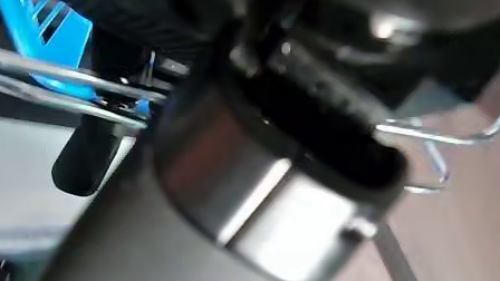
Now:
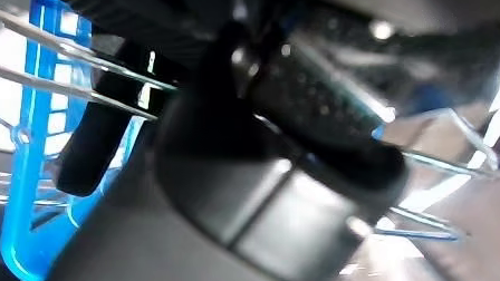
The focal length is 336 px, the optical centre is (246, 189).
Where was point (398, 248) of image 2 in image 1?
hidden
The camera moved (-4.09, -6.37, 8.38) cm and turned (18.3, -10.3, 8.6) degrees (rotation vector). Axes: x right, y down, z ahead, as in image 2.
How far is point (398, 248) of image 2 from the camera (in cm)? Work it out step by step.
In image 1: hidden, so can't triangulate
Depth ≈ 95.3 cm
